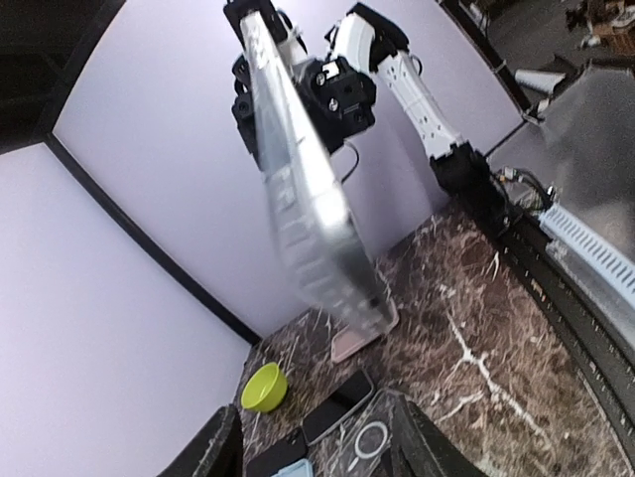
1. Identify whichever of the spot at (205,76) and the spot at (203,190) lies farther from the camera. Reply in plain English.
In terms of distance to the camera, between the spot at (205,76) and the spot at (203,190) the larger belongs to the spot at (203,190).
2. How far from the camera would you say the spot at (561,254) is (cm)? Round it. Reply in plain English.
In camera coordinates, the spot at (561,254) has a depth of 37 cm.
3. Which has the lower depth value, the spot at (193,259) or the spot at (431,129)? Reply in plain English.
Between the spot at (193,259) and the spot at (431,129), the lens is nearest to the spot at (431,129).
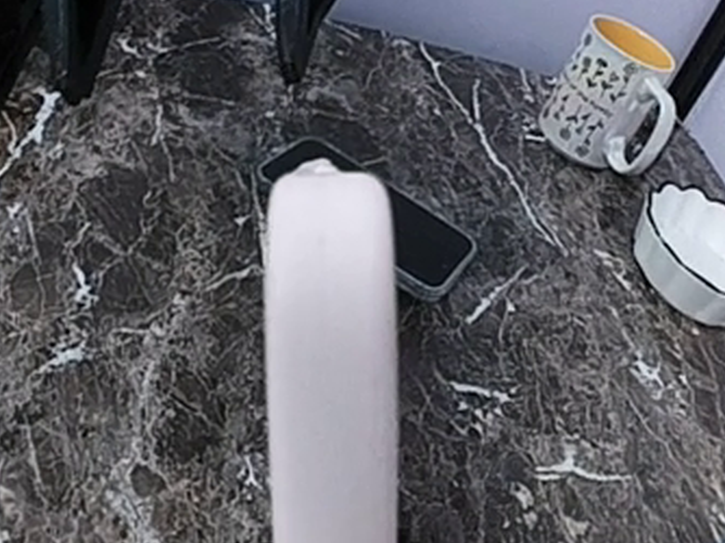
4. Identify whichever of the spot at (231,437) and the spot at (630,320) lies farther from the camera. Reply in plain English.
In terms of distance to the camera, between the spot at (231,437) and the spot at (630,320) the larger belongs to the spot at (630,320).
5. How far from the camera would you say the spot at (33,326) is (cm)? Round it. Reply in plain English.
In camera coordinates, the spot at (33,326) has a depth of 36 cm.
6. Which has the lower depth value, the spot at (220,463) or the spot at (20,522)? Reply in plain English.
Between the spot at (220,463) and the spot at (20,522), the lens is nearest to the spot at (20,522).
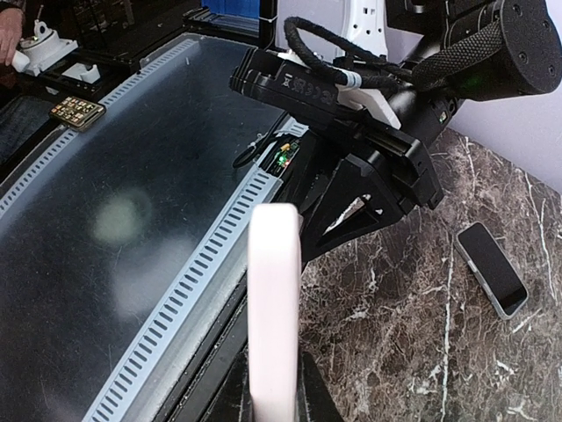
7. Identify whichever of the spot at (224,233) and the spot at (380,81) lies farther from the camera. Reply in plain English.
In terms of distance to the camera, between the spot at (224,233) and the spot at (380,81) the larger belongs to the spot at (224,233).
8. How far from the camera would you say the spot at (343,108) is (cm)? Round it. Reply in plain English.
In camera coordinates, the spot at (343,108) has a depth of 17 cm.
9. Which has the lower depth value, the spot at (269,184) or the spot at (328,174)? Reply in plain English.
Between the spot at (269,184) and the spot at (328,174), the lens is nearest to the spot at (328,174).
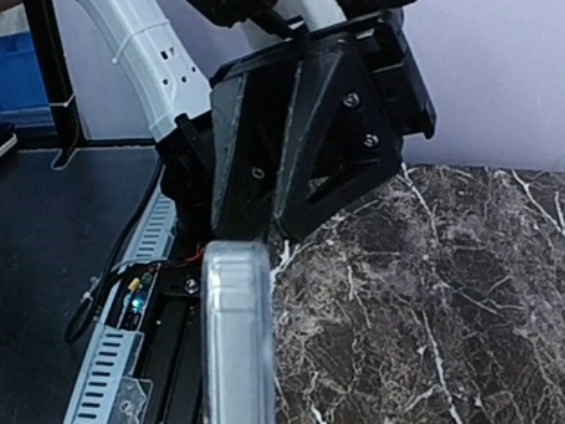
10. Identify whichever of the spot at (468,404) and the spot at (347,170) lies farther from the camera. Reply in plain English.
In terms of distance to the camera, between the spot at (468,404) and the spot at (347,170) the larger belongs to the spot at (468,404).
11. How far from the camera would you say the spot at (164,407) is (cm)? Round it. Reply in plain English.
In camera coordinates, the spot at (164,407) has a depth of 39 cm.
12. Which has the lower depth value, the spot at (345,172) or the spot at (215,336)? Reply in plain English.
Between the spot at (345,172) and the spot at (215,336), the lens is nearest to the spot at (215,336).
